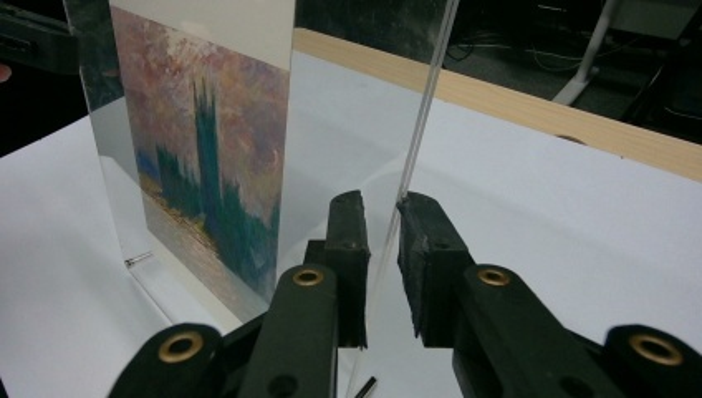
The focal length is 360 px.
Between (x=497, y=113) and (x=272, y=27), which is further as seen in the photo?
(x=497, y=113)

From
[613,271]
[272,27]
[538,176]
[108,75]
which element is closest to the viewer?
[272,27]

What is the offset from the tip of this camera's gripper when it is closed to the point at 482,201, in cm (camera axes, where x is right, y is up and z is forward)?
(11.9, 0.4, 23.5)

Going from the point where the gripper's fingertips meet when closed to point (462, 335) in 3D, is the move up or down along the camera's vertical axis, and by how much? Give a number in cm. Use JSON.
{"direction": "down", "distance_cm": 2.0}

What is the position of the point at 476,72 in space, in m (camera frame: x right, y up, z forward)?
(0.605, 0.608, 1.730)

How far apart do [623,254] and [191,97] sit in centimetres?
33.9

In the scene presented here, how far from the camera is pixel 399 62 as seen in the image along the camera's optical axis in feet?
0.26

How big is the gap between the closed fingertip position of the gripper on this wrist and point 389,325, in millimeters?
186

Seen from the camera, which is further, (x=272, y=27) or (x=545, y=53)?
(x=545, y=53)

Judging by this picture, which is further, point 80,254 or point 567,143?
point 567,143

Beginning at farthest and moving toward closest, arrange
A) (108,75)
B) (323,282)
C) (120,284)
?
(120,284), (108,75), (323,282)

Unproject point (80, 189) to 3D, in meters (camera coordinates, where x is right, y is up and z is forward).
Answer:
(-0.311, 0.010, 0.412)

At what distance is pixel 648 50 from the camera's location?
64.63 inches

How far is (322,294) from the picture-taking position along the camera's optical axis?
2.47 inches

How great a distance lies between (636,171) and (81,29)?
46.2 cm

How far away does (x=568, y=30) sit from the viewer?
1.88 m

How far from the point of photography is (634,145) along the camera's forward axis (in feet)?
1.35

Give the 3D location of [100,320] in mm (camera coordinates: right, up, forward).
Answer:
(-209, -102, 299)

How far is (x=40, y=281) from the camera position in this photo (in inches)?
13.02

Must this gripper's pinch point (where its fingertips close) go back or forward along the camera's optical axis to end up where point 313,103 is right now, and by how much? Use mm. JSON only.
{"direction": "back", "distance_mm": 18}

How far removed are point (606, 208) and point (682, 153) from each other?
0.521 feet

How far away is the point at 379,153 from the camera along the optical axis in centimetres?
8.7

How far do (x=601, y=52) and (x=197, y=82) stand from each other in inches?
80.63

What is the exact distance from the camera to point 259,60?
0.333 ft

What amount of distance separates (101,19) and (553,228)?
1.175 ft

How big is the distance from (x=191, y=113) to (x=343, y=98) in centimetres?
8.7

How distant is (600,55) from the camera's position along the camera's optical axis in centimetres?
166.0
